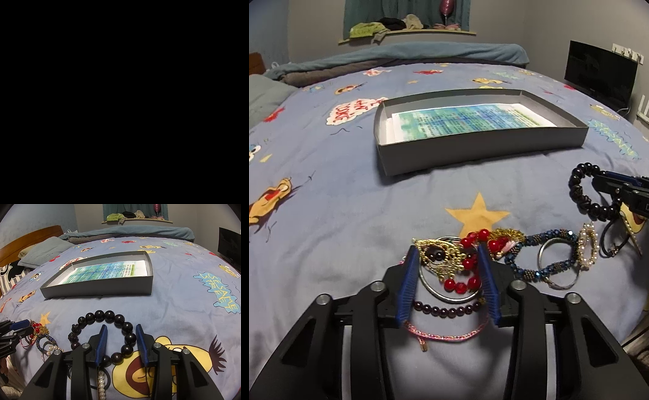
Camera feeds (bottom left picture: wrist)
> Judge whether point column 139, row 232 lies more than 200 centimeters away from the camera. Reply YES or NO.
NO
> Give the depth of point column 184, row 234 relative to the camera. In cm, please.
Estimated at 74.6 centimeters.
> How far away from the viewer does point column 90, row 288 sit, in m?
It's about 0.177 meters away.
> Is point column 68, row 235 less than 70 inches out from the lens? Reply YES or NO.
YES
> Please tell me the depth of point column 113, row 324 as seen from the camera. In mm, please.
Close to 132 millimeters.
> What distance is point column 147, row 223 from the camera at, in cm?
Its depth is about 161.1 centimeters.
